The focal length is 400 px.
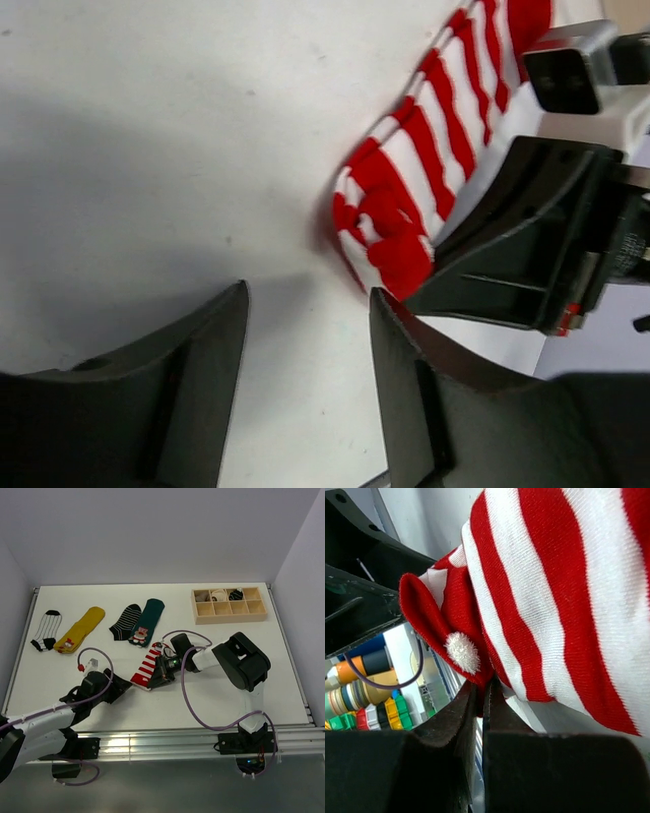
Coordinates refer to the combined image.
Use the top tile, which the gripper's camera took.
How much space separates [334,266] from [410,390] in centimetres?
11.5

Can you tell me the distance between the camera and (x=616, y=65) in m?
0.196

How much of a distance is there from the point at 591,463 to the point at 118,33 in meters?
0.123

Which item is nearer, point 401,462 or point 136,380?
point 136,380

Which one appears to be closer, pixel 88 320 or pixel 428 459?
pixel 428 459

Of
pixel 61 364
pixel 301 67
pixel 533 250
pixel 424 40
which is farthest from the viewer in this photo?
pixel 533 250

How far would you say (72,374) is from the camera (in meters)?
0.066

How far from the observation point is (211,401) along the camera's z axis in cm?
10.1

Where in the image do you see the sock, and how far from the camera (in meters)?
(423, 177), 0.199 meters

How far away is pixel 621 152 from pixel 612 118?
0.066 feet

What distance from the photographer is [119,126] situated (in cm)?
10.6

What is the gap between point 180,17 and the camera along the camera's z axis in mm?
110

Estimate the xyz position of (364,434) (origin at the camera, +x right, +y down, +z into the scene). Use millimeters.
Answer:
(27, 126, 266)

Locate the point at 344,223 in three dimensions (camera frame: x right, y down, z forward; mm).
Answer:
(9, -10, 171)

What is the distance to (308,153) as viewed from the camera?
15.9 cm

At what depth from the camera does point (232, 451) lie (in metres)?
0.175

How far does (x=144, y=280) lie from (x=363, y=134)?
11.1cm

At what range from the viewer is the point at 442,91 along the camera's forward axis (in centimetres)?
19.6
